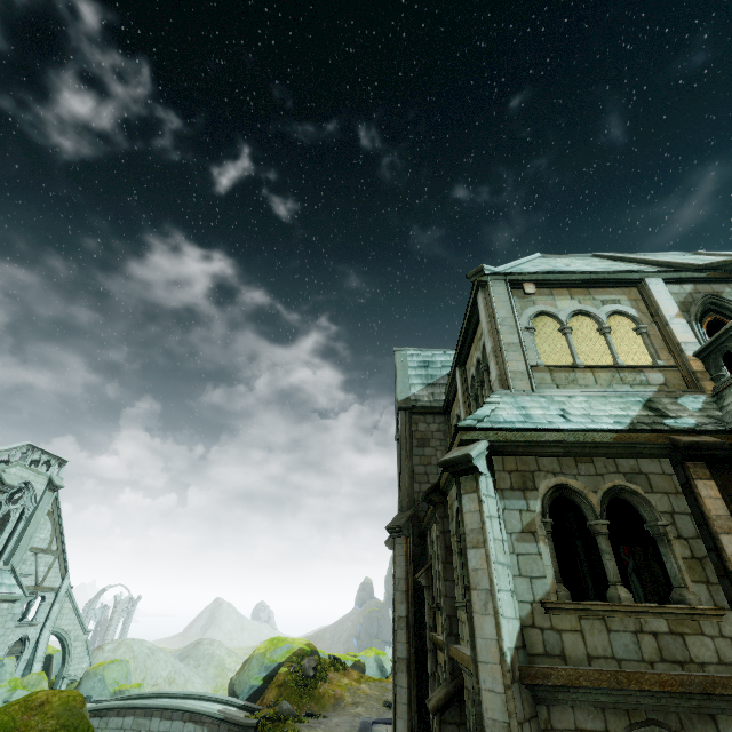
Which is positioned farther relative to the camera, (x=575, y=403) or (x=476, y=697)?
(x=575, y=403)

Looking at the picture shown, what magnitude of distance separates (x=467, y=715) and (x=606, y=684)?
3.68m

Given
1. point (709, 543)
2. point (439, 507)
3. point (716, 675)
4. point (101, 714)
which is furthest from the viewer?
point (101, 714)

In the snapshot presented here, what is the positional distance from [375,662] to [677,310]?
3985 centimetres

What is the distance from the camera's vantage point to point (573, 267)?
13.6 metres

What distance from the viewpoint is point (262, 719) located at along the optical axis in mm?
21297

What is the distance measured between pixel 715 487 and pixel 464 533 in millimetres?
4359

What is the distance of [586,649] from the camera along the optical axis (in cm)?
532

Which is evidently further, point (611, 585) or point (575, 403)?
point (575, 403)

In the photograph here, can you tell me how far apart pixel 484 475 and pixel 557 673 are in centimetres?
276

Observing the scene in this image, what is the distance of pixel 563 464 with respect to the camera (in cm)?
680

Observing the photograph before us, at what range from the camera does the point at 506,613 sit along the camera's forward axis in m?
5.38

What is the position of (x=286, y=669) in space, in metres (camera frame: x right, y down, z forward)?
(-5.81, 22.18, 26.73)

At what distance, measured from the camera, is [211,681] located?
5659 centimetres

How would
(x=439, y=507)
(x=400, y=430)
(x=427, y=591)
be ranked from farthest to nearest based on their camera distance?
(x=400, y=430)
(x=427, y=591)
(x=439, y=507)

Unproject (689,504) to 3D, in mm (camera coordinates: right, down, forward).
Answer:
(5545, 2385, 6281)

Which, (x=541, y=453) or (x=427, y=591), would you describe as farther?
(x=427, y=591)

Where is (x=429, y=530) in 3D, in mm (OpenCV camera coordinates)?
(2389, 6177, 13773)

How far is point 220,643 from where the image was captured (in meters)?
64.8

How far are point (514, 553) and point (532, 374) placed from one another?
455 centimetres

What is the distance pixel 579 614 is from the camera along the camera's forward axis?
550 centimetres

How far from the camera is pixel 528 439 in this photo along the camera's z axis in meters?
6.78

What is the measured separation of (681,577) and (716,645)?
2.84 ft
